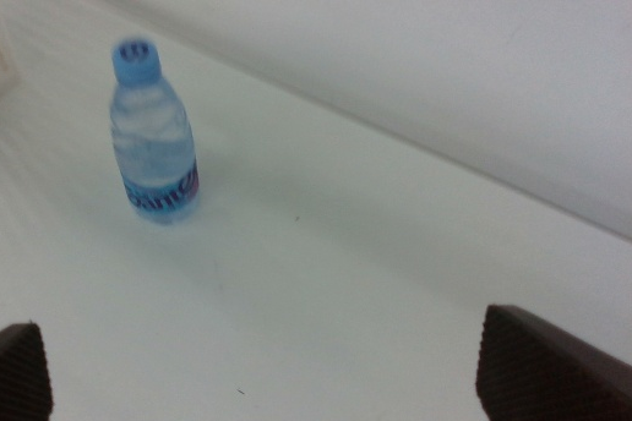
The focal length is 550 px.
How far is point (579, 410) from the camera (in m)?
0.083
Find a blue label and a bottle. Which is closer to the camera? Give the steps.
Blue label: pixel (164, 200), depth ~ 47.6 cm
Bottle: pixel (151, 127), depth ~ 41.6 cm
Comparison: 41.6 < 47.6
Closer: bottle
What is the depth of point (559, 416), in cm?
8.7
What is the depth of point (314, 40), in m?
0.603
